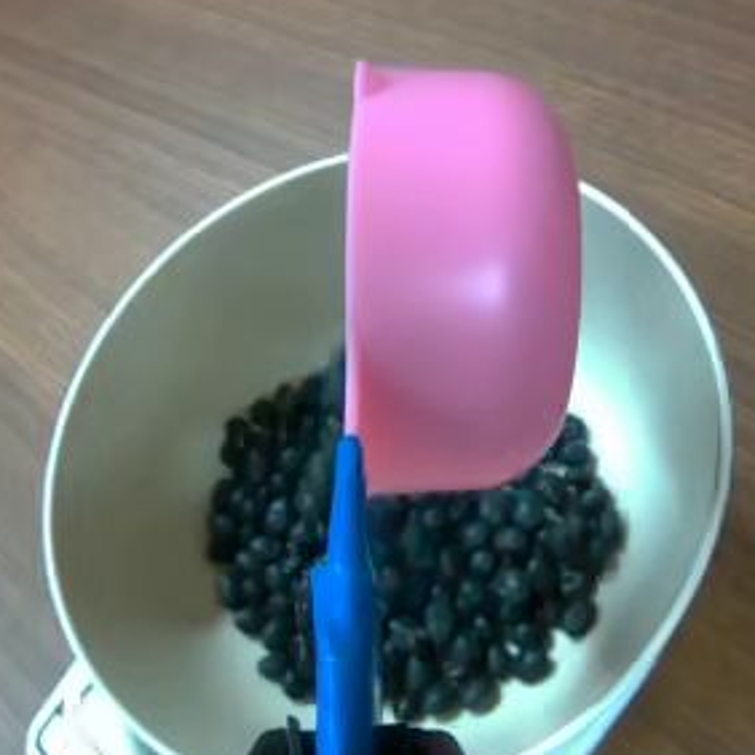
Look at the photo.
- the pink scoop located at (464, 199) length: 2.6 in
- shallower of the white bowl located at (220, 327) and the pink scoop located at (464, 199): the pink scoop
- the pink scoop located at (464, 199) - width: 1.4 in
